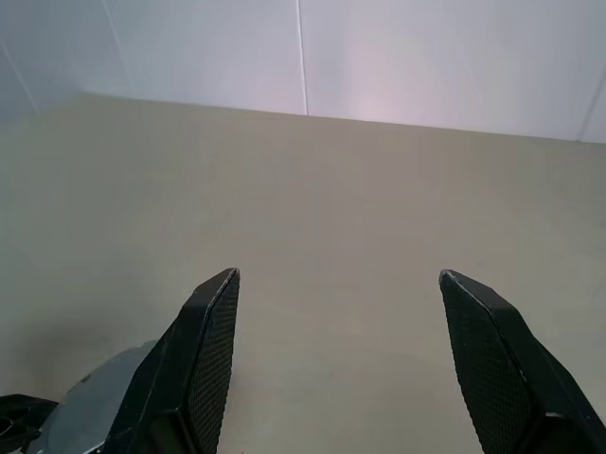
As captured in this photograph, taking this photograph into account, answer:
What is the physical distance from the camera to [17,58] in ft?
2.761

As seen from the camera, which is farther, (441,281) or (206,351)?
(441,281)

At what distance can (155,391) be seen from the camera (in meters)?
0.064

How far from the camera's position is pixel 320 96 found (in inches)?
23.00

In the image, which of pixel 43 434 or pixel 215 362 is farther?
pixel 43 434

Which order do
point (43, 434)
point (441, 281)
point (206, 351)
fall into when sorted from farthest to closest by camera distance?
point (43, 434)
point (441, 281)
point (206, 351)

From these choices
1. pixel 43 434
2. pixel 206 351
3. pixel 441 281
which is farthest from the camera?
pixel 43 434

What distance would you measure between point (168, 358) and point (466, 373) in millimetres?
66

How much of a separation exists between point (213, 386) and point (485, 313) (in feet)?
0.192

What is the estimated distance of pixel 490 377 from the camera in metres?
0.074

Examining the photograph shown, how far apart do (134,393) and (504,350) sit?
0.068 metres

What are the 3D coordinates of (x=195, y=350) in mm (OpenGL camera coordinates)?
(-20, -23, -71)

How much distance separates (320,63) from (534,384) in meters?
0.562

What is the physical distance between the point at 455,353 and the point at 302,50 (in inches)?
21.56

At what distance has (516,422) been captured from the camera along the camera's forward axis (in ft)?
0.217

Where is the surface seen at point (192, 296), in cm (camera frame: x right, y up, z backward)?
(-2.4, -1.6, -8.5)

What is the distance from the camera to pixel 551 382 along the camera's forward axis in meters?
0.064

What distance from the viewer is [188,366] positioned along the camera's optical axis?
68 mm

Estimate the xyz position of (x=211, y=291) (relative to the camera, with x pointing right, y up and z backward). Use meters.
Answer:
(-0.020, -0.015, -0.087)

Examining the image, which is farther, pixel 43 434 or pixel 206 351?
pixel 43 434

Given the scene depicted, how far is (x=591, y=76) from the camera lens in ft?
1.423

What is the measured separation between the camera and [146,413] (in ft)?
0.200
